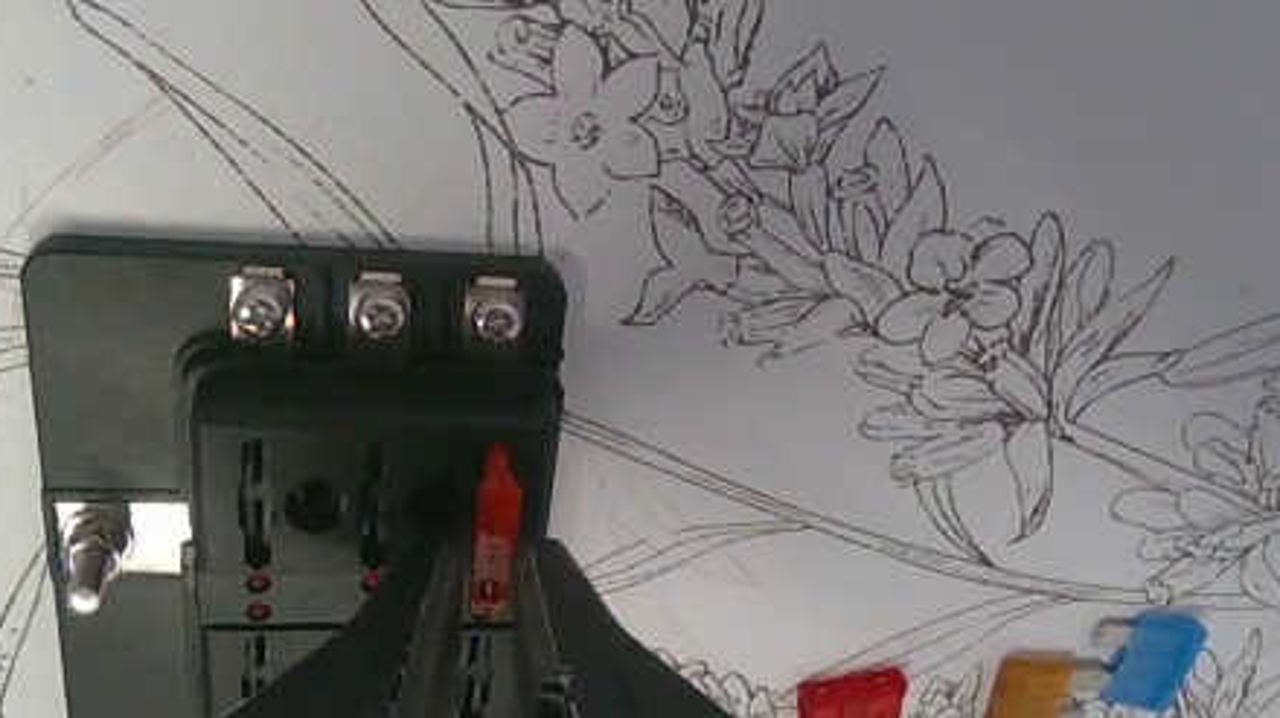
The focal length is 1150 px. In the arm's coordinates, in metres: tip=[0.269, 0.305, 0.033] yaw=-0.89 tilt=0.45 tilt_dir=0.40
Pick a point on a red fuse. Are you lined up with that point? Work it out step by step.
Red fuse: at (496, 510)
Spot straight below the gripper: (460, 563)
Error right in the picture ≈ 0.005 m
Error up in the picture ≈ 0.008 m
Picture right, in the arm's axes = (cos(yaw), sin(yaw)) = (cos(-0.89), sin(-0.89)) = (0.629, -0.777)
Picture up, in the arm's axes = (-sin(yaw), cos(yaw)) = (0.777, 0.629)
Move = error right × picture right + error up × picture up = 0.005 × (0.629, -0.777) + 0.008 × (0.777, 0.629) = (0.009, 0.001) m
Goal = tip + move = (0.269, 0.305) + (0.009, 0.001) = (0.278, 0.306) m
Length of the move = √(0.009² + 0.001²) = 0.009 m
Lined up (within 0.02 m)? 0.009 < 0.02, so yes
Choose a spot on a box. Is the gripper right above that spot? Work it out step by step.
Box: at (146, 393)
Spot straight below the gripper: (460, 563)
Error right in the picture ≈ -0.040 m
Error up in the picture ≈ 0.019 m
Picture right, in the arm's axes = (cos(yaw), sin(yaw)) = (cos(-0.89), sin(-0.89)) = (0.629, -0.777)
Picture up, in the arm's axes = (-sin(yaw), cos(yaw)) = (0.777, 0.629)
Move = error right × picture right + error up × picture up = -0.040 × (0.629, -0.777) + 0.019 × (0.777, 0.629) = (-0.010, 0.043) m
Goal = tip + move = (0.269, 0.305) + (-0.010, 0.043) = (0.259, 0.348) m
Length of the move = √((-0.010)² + 0.043²) = 0.044 m
Lined up (within 0.02 m)? 0.044 ≥ 0.02, so no
